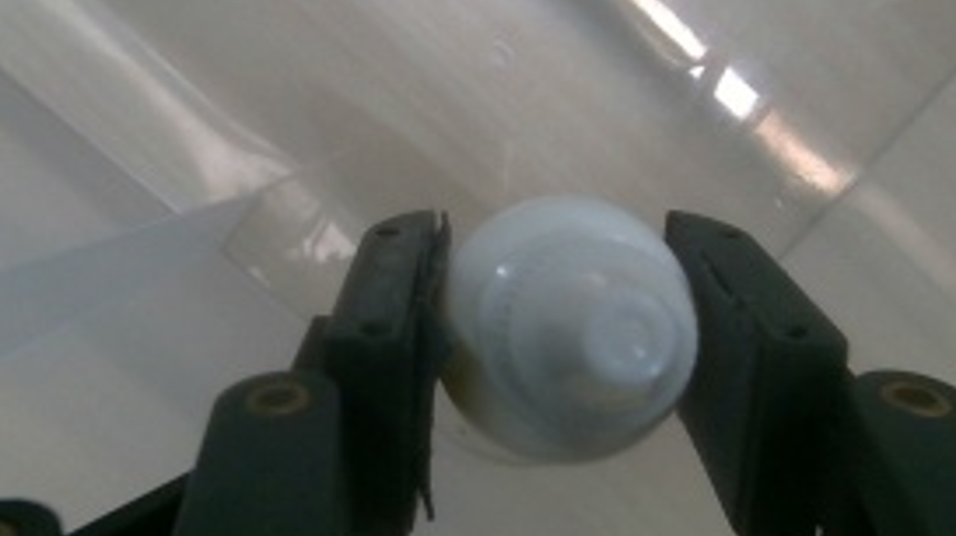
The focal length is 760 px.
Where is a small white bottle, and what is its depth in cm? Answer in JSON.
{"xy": [569, 313], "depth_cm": 7.9}
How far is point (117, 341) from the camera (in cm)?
16.6
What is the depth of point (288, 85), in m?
0.16
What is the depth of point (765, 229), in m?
0.16
